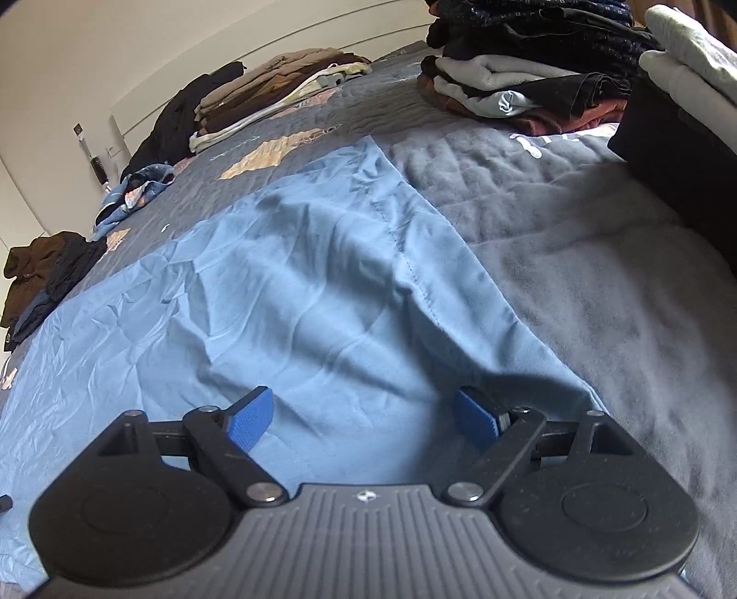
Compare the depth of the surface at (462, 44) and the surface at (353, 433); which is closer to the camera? the surface at (353, 433)
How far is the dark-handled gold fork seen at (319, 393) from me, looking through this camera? not in the image
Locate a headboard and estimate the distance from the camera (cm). (223, 48), 114.6 cm
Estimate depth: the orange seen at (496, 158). not visible
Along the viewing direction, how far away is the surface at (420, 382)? about 15.1 cm
